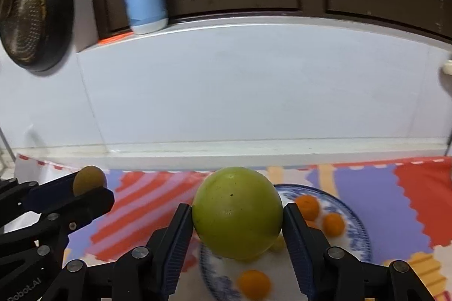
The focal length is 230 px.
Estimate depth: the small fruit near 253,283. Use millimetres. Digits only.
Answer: 213
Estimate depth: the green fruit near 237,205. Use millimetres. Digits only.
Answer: 94
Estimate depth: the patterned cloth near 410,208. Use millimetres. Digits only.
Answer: 290
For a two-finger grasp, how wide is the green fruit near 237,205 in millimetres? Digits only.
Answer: 43
